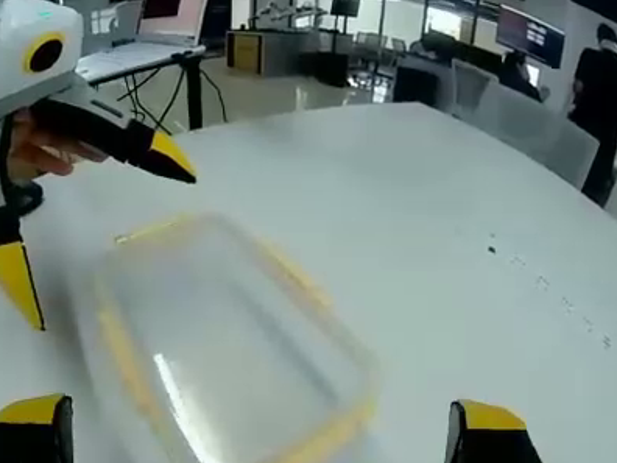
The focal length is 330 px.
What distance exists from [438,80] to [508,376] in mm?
4075

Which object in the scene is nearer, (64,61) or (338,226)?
(64,61)

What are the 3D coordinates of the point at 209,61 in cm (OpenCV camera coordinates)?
(-162.6, -302.0, 504.2)

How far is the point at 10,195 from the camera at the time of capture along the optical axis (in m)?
0.12

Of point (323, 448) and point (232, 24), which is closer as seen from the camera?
point (323, 448)

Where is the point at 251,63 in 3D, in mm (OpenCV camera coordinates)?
(-762, -2521, 4396)

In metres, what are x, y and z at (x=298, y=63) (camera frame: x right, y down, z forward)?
(-0.074, -2.636, 4.685)

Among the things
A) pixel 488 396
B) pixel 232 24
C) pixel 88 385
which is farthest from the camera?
pixel 232 24

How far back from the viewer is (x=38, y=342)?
188 mm

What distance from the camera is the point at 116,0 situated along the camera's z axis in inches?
157.08

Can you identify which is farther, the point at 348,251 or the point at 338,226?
the point at 338,226

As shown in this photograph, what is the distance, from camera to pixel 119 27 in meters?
4.27

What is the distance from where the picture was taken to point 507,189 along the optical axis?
0.54 m

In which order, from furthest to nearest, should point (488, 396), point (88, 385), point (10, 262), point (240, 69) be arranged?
point (240, 69) → point (488, 396) → point (88, 385) → point (10, 262)

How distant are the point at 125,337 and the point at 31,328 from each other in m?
0.09

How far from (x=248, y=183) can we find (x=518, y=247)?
0.38 m

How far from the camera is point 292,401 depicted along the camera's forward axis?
0.20m

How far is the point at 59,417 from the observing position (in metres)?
0.07

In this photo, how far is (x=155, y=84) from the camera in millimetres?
2784

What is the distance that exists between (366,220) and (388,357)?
0.18m

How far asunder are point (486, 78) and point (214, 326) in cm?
189.5

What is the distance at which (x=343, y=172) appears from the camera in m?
0.48

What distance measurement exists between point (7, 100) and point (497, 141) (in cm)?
101.6
